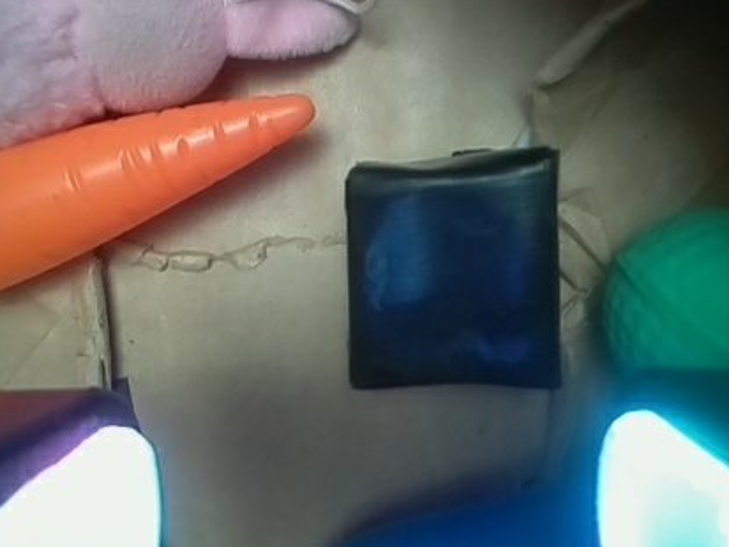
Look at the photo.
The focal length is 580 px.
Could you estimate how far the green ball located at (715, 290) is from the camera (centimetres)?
10.1 centimetres
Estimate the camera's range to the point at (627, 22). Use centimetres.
12.7 centimetres
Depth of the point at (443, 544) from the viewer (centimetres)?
12.0 centimetres
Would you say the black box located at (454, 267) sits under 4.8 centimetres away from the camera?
no
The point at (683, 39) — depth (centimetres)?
12.8 centimetres
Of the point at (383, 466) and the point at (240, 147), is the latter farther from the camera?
no
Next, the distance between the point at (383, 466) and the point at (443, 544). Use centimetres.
2.5 centimetres
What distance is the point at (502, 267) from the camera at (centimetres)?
11.1 centimetres
